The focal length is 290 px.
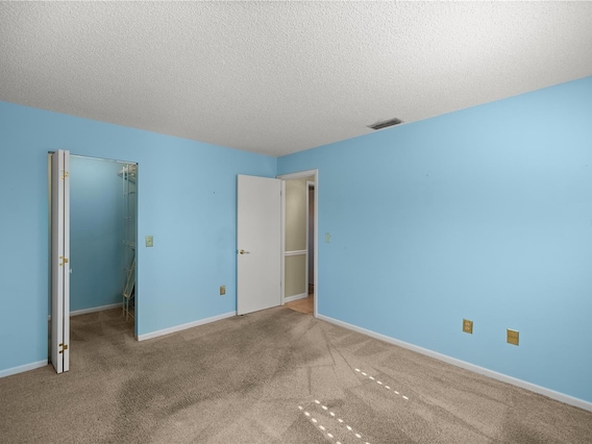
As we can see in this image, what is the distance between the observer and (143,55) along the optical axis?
6.11 feet

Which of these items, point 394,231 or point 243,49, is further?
point 394,231

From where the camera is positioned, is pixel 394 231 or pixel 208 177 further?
pixel 208 177

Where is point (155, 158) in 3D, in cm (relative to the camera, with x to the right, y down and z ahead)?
(-168, -75, 349)

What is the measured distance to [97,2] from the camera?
4.66 ft

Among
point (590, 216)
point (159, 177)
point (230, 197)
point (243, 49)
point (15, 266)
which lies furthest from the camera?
point (230, 197)

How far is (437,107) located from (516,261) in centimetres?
151

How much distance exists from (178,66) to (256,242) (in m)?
2.82

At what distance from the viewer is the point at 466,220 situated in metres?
2.76

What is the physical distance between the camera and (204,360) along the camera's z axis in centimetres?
290

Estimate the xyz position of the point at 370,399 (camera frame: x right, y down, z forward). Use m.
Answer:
(0.57, 1.37, 2.27)

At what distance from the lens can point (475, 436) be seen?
189cm

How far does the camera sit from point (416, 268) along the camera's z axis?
312 centimetres

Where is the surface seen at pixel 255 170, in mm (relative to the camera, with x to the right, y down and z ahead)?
(-631, -804, 4567)

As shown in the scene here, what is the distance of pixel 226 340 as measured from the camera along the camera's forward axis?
3371 mm

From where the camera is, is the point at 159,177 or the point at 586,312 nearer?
the point at 586,312

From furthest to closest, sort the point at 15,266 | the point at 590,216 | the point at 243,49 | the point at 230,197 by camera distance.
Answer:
1. the point at 230,197
2. the point at 15,266
3. the point at 590,216
4. the point at 243,49

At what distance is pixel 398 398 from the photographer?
2.28 meters

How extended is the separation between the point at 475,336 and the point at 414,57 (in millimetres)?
2411

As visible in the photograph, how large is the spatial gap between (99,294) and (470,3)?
5360 millimetres

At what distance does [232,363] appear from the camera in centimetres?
284

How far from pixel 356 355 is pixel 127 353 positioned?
236cm

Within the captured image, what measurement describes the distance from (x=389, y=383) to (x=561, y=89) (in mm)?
2697
